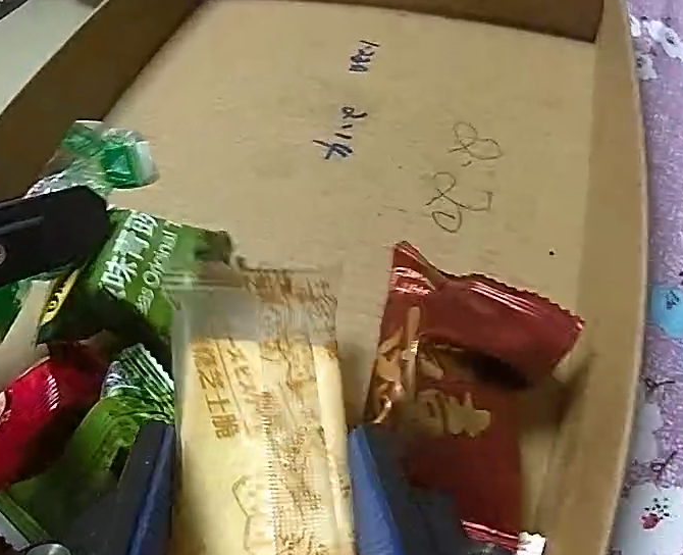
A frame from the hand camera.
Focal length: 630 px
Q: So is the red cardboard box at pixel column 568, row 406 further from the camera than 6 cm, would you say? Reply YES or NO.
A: not in the image
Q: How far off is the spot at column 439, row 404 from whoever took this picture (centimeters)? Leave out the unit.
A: 13.2
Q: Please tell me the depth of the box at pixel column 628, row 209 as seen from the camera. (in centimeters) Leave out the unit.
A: 15.4
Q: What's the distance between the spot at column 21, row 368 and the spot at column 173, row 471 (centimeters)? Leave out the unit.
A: 9.9
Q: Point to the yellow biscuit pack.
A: column 271, row 495
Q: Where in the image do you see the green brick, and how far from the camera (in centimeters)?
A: green brick not visible
